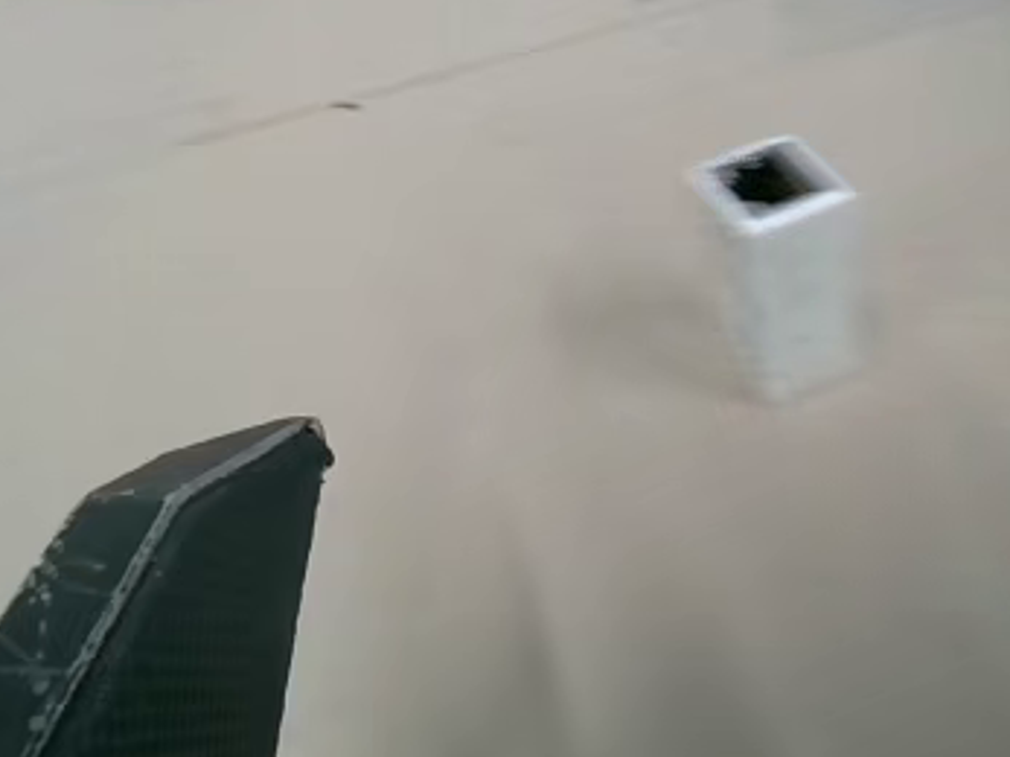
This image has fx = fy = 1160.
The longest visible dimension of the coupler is 0.04 m.
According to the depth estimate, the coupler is 0.16 m from the camera.
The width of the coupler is 0.02 m.
